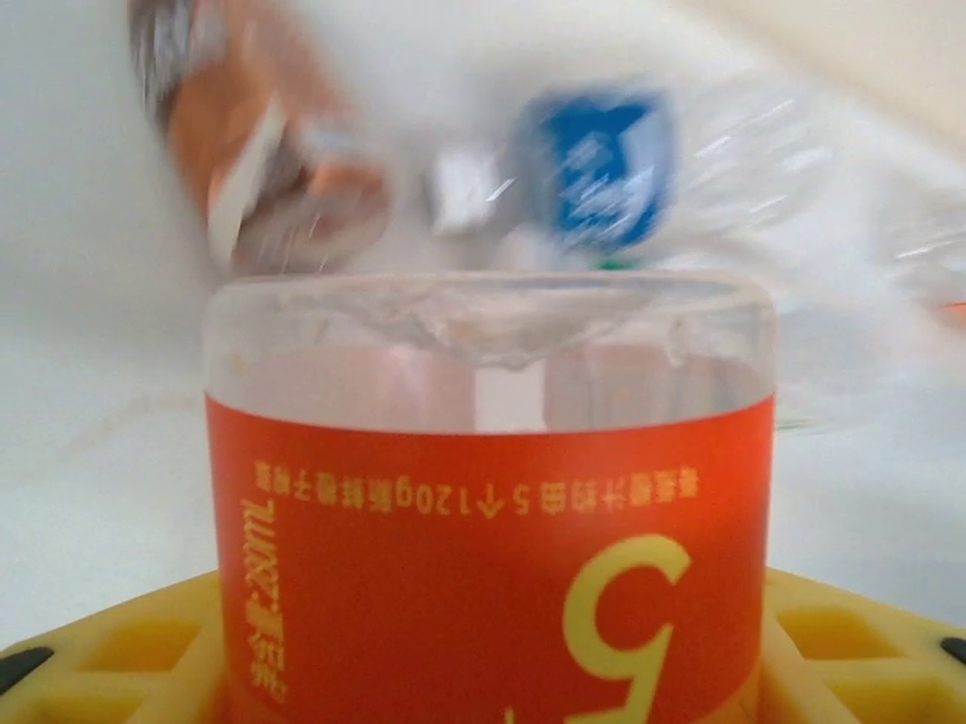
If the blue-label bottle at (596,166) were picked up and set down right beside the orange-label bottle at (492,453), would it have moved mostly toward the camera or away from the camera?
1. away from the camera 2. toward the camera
2. toward the camera
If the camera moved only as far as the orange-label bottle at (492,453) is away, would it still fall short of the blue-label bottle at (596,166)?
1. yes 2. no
1. yes
